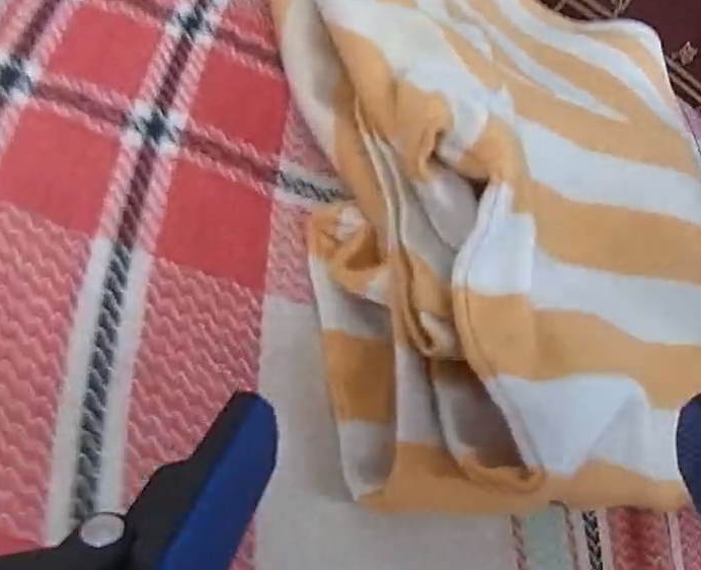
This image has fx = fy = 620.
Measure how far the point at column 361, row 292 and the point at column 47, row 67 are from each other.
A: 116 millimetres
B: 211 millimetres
A: 116 millimetres
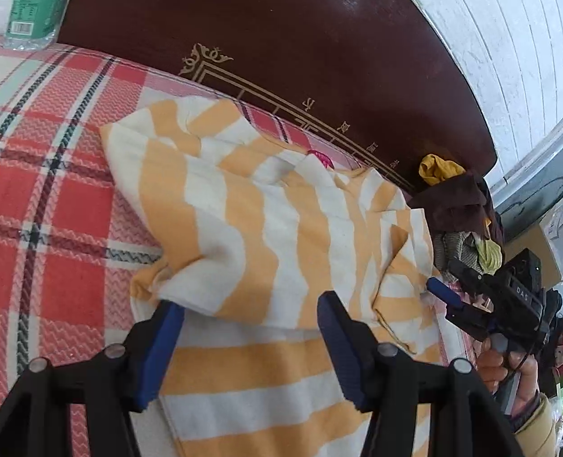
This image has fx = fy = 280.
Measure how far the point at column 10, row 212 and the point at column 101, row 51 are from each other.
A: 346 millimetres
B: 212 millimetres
B: 212 millimetres
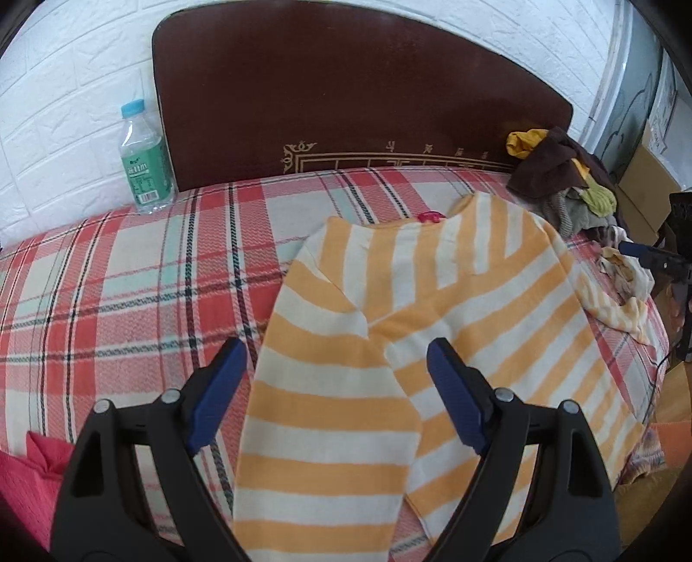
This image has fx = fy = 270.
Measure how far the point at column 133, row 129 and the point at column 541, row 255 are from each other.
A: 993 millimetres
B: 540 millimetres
B: 540 millimetres
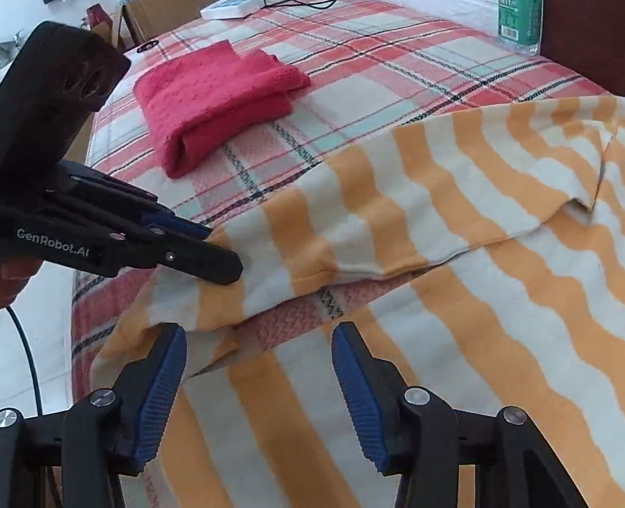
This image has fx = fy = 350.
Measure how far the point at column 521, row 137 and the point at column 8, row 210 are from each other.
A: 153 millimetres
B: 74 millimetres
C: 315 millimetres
C: 315 millimetres
